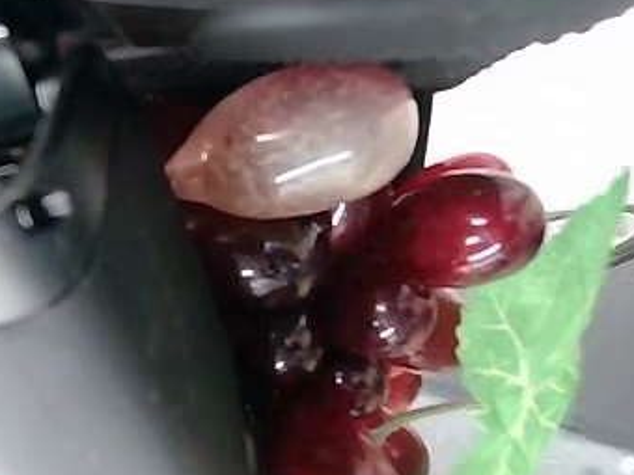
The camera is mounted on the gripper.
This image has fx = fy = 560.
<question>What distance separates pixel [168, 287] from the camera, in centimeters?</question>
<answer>~6 centimeters</answer>
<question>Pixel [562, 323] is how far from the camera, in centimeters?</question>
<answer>~16 centimeters</answer>
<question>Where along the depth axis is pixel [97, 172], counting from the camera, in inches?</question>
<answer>~2 inches</answer>
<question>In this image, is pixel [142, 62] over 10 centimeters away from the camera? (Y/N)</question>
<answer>N</answer>
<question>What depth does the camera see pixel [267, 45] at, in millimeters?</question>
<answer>~64 millimeters</answer>
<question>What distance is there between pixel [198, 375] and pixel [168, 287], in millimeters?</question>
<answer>~13 millimeters</answer>
